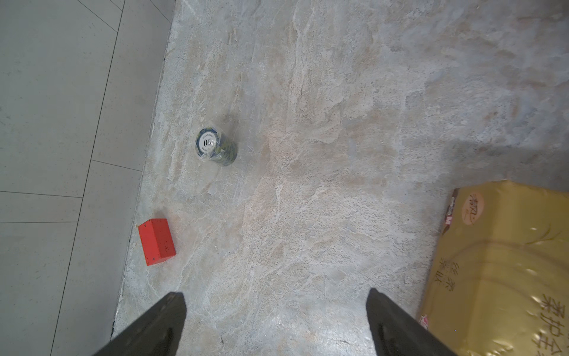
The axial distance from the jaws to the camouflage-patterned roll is 0.179 m.
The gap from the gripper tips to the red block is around 0.255 m.
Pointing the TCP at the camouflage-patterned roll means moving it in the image up.
